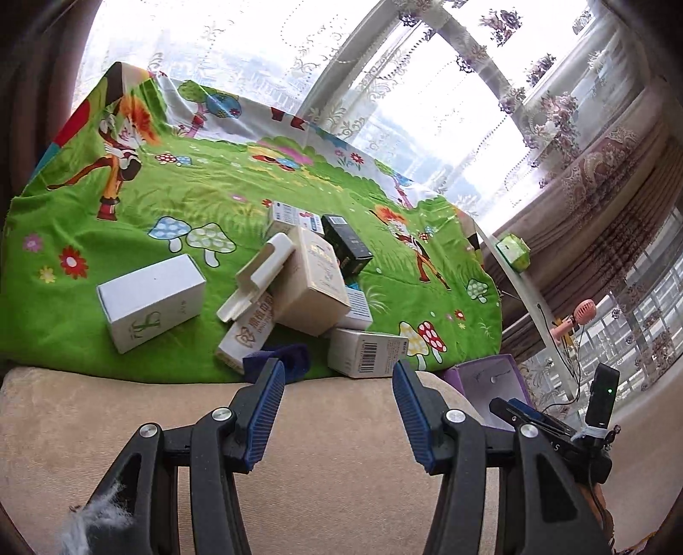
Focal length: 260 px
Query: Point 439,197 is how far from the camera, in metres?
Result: That's 0.718 m.
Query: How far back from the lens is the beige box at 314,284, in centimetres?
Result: Approximately 21.0 cm.
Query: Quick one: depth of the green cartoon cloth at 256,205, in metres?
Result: About 0.351 m from the camera.
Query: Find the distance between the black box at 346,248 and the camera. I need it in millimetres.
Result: The depth is 333 mm.
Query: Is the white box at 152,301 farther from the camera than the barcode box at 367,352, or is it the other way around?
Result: The barcode box sits farther back.
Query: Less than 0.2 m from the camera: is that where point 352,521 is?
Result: yes
